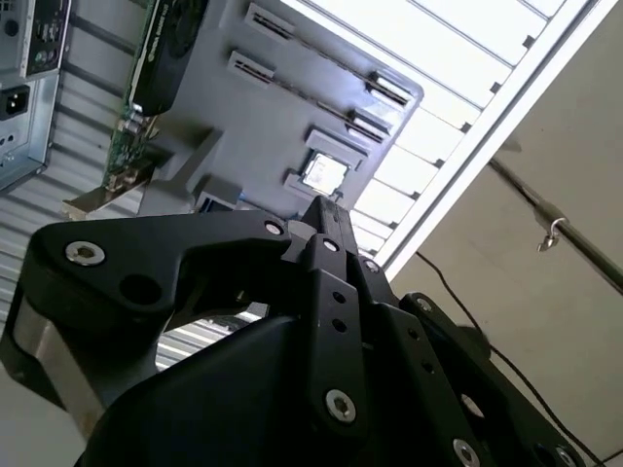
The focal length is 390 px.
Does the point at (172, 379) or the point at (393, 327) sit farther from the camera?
the point at (393, 327)
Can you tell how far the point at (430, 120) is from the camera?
34.8 centimetres
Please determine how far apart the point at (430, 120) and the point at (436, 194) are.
7.8 centimetres
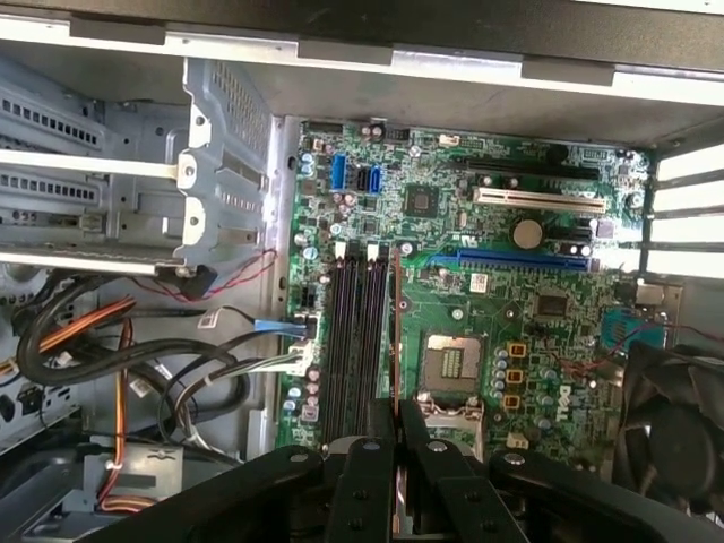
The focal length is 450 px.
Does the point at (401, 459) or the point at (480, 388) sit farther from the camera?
the point at (480, 388)
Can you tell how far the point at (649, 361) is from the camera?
24.9 centimetres
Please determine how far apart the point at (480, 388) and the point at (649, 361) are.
10.9 centimetres
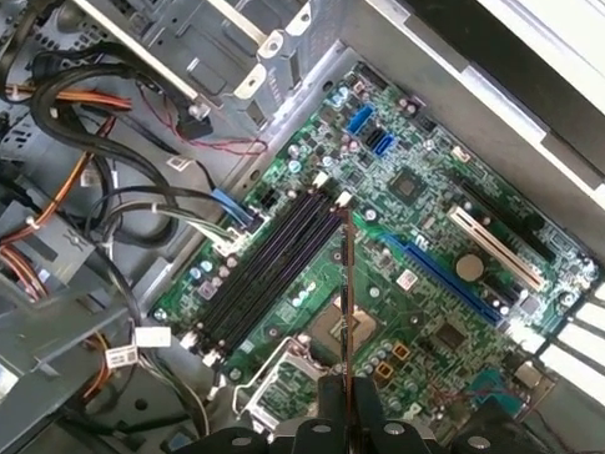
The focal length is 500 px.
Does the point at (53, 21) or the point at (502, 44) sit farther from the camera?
the point at (53, 21)
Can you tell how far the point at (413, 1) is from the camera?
20.1 centimetres
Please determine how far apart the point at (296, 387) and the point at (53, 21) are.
29.5 centimetres
